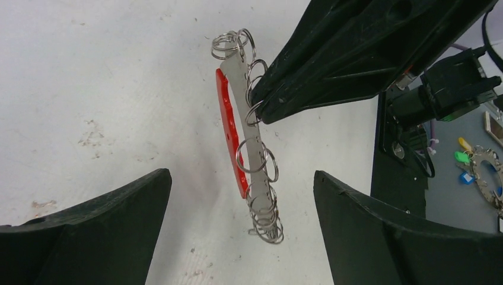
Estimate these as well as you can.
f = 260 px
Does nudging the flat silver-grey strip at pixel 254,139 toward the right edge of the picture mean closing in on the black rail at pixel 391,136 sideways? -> Yes
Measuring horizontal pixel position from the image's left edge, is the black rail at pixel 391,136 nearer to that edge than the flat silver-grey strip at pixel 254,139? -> No
